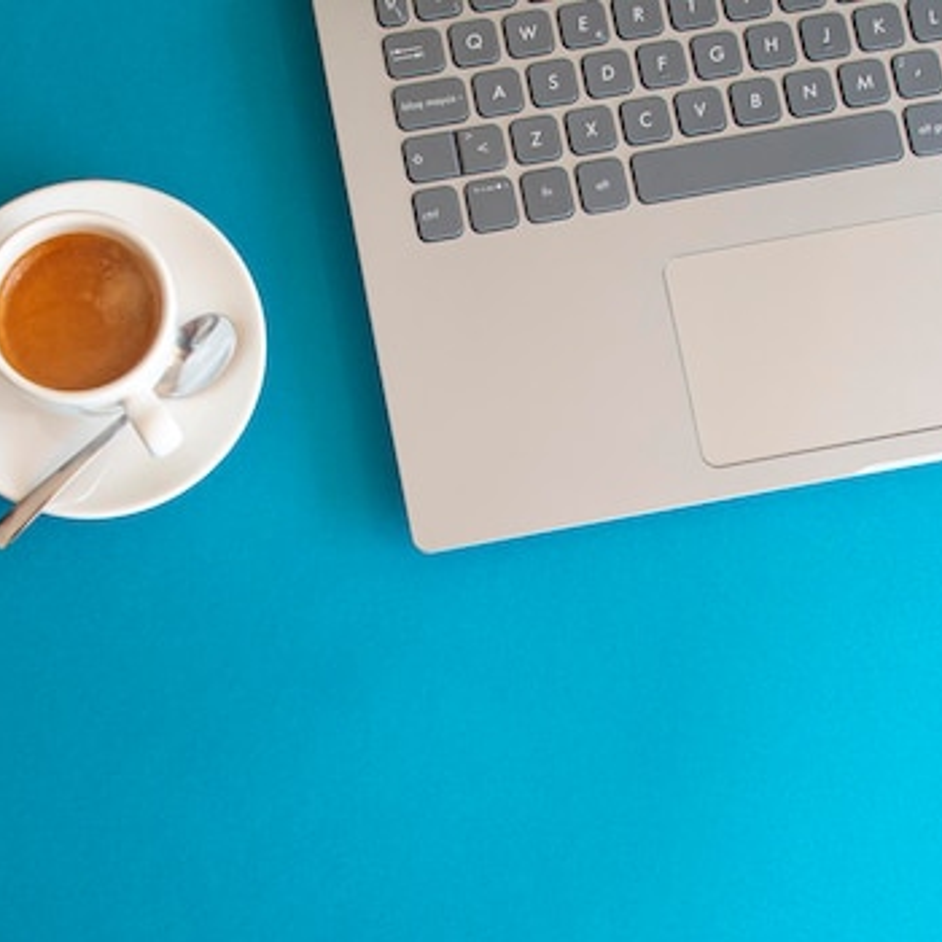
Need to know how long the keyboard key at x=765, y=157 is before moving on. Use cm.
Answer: 9.2
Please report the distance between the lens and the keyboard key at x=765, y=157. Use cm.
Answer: 65.0
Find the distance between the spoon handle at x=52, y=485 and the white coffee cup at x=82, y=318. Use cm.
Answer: 5.7
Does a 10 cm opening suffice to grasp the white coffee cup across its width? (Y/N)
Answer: Y
